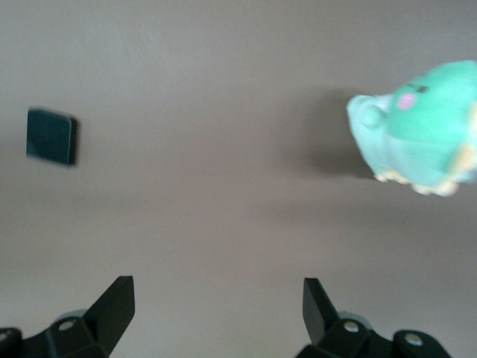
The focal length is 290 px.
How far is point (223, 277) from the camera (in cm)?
52.6
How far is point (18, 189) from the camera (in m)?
0.50
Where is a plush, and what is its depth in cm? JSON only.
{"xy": [422, 126], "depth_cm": 28.6}
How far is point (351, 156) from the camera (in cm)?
45.4
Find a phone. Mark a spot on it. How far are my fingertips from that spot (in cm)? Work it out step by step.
Where the fingertips would meet: at (221, 285), depth ~ 16.4 cm
Phone: at (51, 136), depth ~ 45.4 cm
Ahead = object depth - fingertip depth = 45.4 - 16.4 = 29.0 cm
Right of the fingertips ~ -29.0 cm
Down from the fingertips ~ -12.9 cm
Distance = sqrt(ahead**2 + right**2 + down**2) = sqrt(29.0**2 + (-29.0)**2 + (-12.9)**2) = 43.0 cm
